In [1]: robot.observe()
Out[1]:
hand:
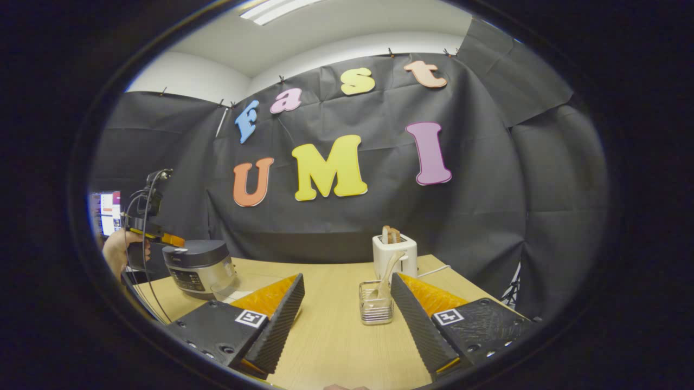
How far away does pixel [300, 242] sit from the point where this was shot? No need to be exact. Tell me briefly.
In camera coordinates, pixel [300, 242] has a depth of 87 cm.
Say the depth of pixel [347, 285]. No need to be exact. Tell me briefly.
In camera coordinates, pixel [347, 285] has a depth of 57 cm.
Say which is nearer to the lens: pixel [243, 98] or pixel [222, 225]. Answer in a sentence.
In this photo, of pixel [243, 98] and pixel [222, 225], the one closer to the camera is pixel [222, 225].
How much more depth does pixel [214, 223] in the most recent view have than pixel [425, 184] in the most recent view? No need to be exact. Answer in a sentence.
Behind pixel [425, 184] in the most recent view, at a greater camera distance, sits pixel [214, 223] in the most recent view, by 36 cm.
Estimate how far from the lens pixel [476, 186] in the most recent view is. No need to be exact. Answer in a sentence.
Measured from the camera, pixel [476, 186] in the most recent view is 62 cm away.
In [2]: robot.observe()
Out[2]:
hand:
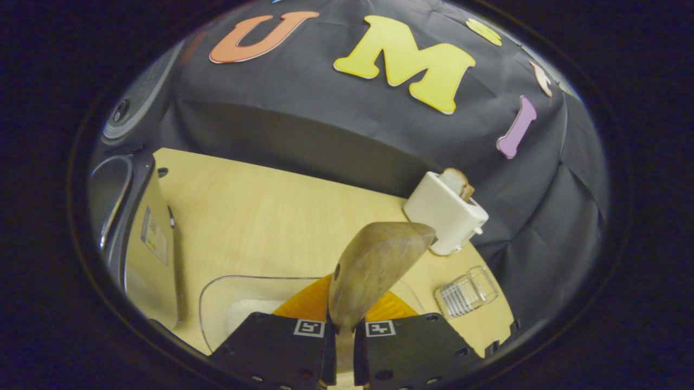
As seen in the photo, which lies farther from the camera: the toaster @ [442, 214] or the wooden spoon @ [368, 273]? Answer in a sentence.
In this photo, of the toaster @ [442, 214] and the wooden spoon @ [368, 273], the more distant one is the toaster.
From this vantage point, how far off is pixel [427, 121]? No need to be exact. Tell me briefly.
Pixel [427, 121] sits 41 cm from the camera.
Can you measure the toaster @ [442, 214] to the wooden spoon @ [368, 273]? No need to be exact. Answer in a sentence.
The distance from the toaster @ [442, 214] to the wooden spoon @ [368, 273] is 42 cm.
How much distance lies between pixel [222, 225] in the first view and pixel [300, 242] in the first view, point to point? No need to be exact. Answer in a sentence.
The straight-line distance between pixel [222, 225] in the first view and pixel [300, 242] in the first view is 65 cm.
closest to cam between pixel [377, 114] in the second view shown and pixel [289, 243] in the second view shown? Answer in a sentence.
From the camera's viewpoint, the closer of pixel [377, 114] in the second view shown and pixel [289, 243] in the second view shown is pixel [289, 243] in the second view shown.
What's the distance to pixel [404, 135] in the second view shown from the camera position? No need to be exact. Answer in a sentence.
The camera sees pixel [404, 135] in the second view shown at a depth of 45 cm.
